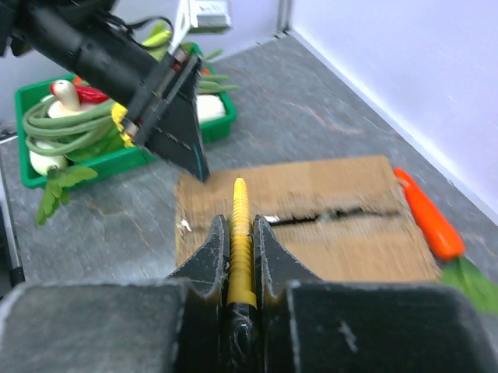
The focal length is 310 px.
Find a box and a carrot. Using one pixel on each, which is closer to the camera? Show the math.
Box: pixel (352, 229), depth ≈ 30.9 cm
Carrot: pixel (447, 245), depth ≈ 44.9 cm
Depths: 30.9 < 44.9
Closer: box
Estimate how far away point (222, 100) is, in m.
0.571
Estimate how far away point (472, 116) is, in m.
0.499
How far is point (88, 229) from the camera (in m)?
0.499
